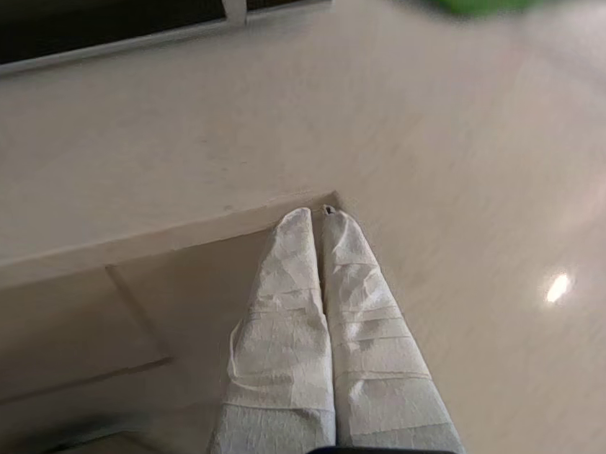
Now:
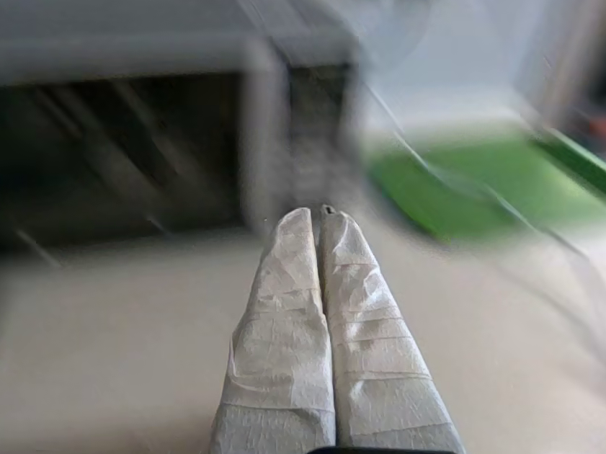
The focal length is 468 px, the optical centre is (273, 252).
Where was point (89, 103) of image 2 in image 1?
out of view
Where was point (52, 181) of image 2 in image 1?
out of view
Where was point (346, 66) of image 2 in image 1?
out of view
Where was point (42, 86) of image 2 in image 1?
out of view
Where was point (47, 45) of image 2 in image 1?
out of view
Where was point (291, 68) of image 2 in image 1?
out of view
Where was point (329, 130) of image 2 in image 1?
out of view
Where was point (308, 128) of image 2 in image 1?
out of view
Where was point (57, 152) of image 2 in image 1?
out of view
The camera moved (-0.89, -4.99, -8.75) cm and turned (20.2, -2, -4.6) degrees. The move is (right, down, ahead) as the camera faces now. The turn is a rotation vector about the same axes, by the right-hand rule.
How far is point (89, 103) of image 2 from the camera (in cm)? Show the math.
Same point in image 1: out of view, so can't triangulate
Depth by eye ≈ 47.8 cm
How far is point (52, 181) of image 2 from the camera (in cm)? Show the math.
Same point in image 1: out of view, so can't triangulate
Depth by eye ≈ 52.7 cm
